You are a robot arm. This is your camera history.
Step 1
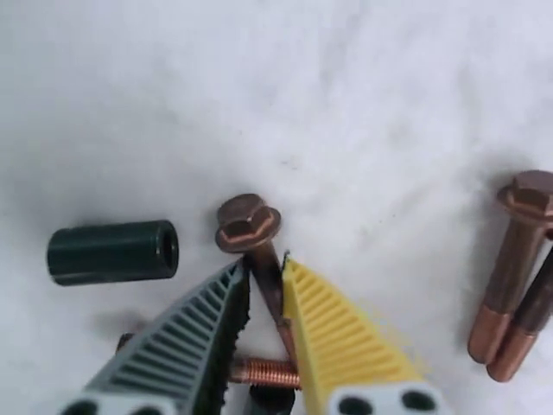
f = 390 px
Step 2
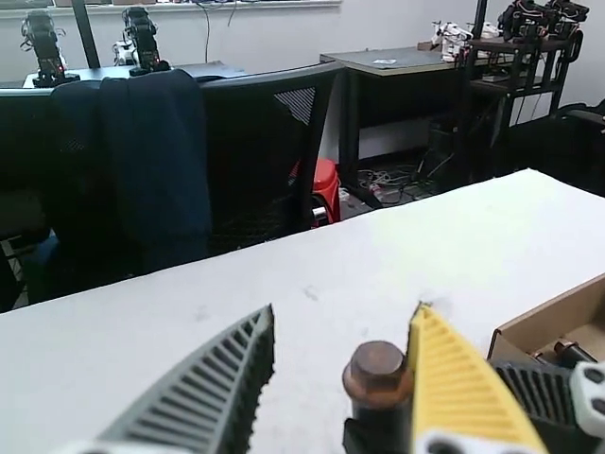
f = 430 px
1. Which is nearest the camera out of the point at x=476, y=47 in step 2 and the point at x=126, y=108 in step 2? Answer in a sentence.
Pretty sure it's the point at x=126, y=108 in step 2.
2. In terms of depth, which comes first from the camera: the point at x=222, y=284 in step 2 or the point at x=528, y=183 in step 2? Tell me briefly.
Should be the point at x=222, y=284 in step 2.
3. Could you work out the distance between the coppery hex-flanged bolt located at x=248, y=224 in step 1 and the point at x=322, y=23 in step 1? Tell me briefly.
Somewhere around 0.059 meters.
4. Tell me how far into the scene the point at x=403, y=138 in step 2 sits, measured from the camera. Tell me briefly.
Estimated at 2.879 meters.
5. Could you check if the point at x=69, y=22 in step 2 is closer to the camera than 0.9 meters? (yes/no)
no
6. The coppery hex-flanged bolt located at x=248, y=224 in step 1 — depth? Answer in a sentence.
I'd say 0.117 meters.
